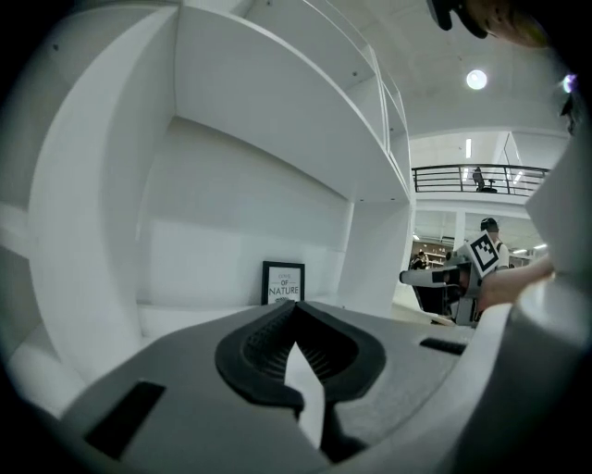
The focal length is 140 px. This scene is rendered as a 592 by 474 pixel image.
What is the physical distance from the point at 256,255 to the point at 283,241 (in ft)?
0.31

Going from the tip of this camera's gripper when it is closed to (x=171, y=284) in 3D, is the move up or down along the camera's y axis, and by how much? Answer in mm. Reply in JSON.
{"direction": "down", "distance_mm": 62}

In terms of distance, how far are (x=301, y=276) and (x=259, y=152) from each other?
40.4 cm

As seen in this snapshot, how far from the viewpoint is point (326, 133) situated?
0.23 metres

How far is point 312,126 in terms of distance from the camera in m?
0.22

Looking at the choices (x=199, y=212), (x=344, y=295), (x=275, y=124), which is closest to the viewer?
(x=275, y=124)

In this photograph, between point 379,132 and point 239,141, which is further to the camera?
point 239,141

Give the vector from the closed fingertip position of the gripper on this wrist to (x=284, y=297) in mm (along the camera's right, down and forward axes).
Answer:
(-38, 142, 305)

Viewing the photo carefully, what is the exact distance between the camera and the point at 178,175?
0.24 m

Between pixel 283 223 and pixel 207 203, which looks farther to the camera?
pixel 283 223

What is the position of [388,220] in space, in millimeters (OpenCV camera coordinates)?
(369, -56, 480)

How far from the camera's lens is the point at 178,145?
224 millimetres

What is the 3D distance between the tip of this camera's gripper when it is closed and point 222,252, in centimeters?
28.4

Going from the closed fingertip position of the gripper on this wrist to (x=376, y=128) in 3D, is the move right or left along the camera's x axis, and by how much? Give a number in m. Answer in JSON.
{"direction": "right", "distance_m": 0.185}

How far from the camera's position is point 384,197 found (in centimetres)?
45.7

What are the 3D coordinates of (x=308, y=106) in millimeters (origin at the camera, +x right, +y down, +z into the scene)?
(23, -203, 174)

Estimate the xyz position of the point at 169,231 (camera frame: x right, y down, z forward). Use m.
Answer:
(-0.274, -0.007, 0.249)

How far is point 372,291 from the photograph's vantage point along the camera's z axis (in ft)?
1.62

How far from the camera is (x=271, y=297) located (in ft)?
1.26

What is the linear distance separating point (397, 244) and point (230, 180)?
57.6 centimetres

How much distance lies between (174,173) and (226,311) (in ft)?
1.17

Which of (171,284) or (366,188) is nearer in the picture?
(171,284)

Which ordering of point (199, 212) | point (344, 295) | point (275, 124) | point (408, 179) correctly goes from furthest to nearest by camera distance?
point (344, 295) > point (408, 179) > point (199, 212) > point (275, 124)

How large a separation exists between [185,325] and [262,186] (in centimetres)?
41.0

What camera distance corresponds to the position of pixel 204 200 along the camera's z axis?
286 mm

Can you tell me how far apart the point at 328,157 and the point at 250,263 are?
0.34 m

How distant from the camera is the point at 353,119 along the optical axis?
0.18 metres
